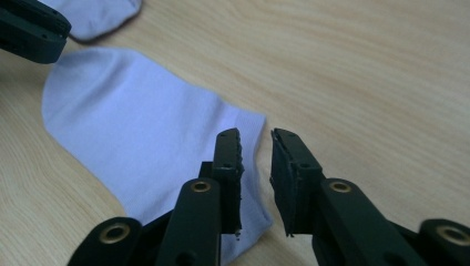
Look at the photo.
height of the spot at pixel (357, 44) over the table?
0.0 cm

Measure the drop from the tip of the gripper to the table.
2.6 cm

